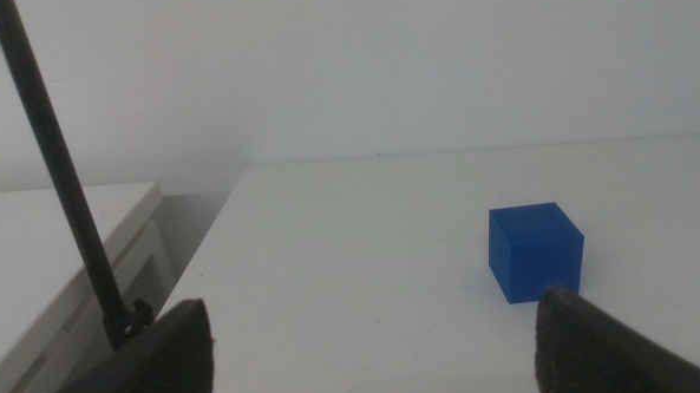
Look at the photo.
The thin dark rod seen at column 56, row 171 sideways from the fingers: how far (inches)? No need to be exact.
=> Something like 10 inches to the left.
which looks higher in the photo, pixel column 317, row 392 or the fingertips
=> In the photo, the fingertips appear higher than pixel column 317, row 392.
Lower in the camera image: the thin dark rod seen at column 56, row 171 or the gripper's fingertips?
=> In the camera image, the gripper's fingertips appear lower than the thin dark rod seen at column 56, row 171.
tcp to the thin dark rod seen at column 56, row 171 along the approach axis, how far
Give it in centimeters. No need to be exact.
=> Estimated 31 centimeters.
